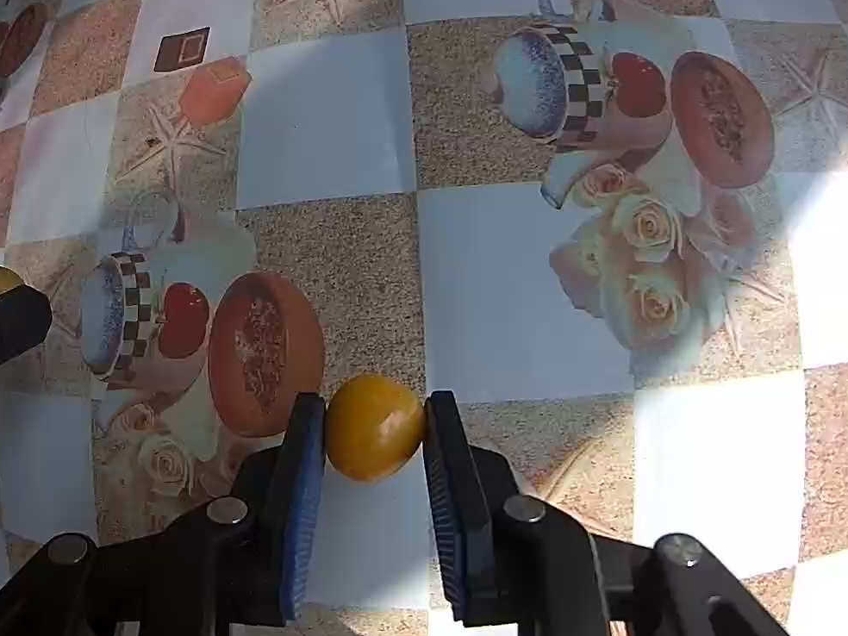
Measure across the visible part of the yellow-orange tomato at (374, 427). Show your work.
True span ~ 2.5 cm
Edge pixels: (370, 483), (379, 374)
Apparent span = sqrt((379 - 370)**2 + (483 - 374)**2) = 109 px
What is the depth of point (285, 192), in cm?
17.6
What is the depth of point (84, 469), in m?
0.175
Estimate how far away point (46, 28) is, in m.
0.233
